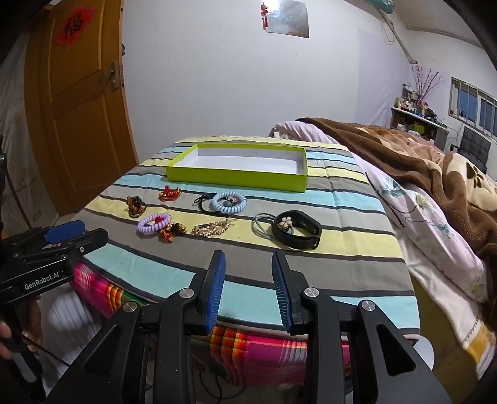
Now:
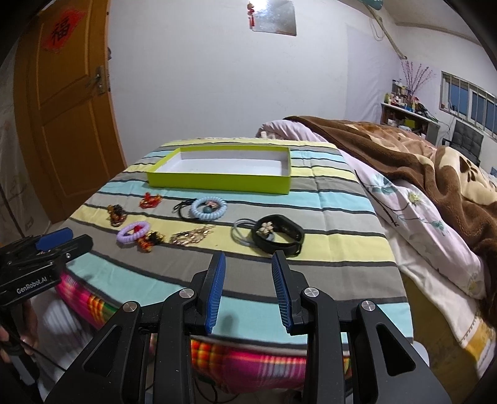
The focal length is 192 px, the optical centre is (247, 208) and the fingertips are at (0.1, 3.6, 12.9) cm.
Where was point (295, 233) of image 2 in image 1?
[312, 228]
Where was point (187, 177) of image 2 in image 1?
[206, 173]
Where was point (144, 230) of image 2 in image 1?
[166, 221]
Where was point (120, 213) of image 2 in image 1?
[139, 205]
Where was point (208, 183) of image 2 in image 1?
[227, 179]
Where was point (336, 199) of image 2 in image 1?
[349, 199]
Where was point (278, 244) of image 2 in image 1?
[298, 237]
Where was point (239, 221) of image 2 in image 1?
[260, 215]
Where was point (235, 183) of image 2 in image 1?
[254, 179]
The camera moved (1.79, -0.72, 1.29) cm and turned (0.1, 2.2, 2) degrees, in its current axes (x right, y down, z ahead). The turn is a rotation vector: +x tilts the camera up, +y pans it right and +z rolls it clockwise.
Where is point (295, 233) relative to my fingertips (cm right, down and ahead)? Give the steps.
In image 1: (312, 228)
Lens distortion: too large to triangulate
Estimated depth ≈ 22.6 cm
Right of the camera ≈ 5.8 cm
Down from the camera ≈ 3.0 cm
From the fingertips = (right, down, depth) - fingertips = (5.8, 3.0, 22.6) - (0.1, 3.6, 12.9) = (5.7, -0.6, 9.7) cm
Would closing now pinch that exact spot? no
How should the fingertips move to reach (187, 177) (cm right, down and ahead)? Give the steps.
In image 1: (206, 173)
Lens distortion: too large to triangulate
Estimated depth ≈ 32.7 cm
Right of the camera ≈ -10.7 cm
Down from the camera ≈ -5.5 cm
From the fingertips = (right, down, depth) - fingertips = (-10.7, -5.5, 32.7) - (0.1, 3.6, 12.9) = (-10.8, -9.1, 19.8) cm
Would closing now pinch that exact spot? no
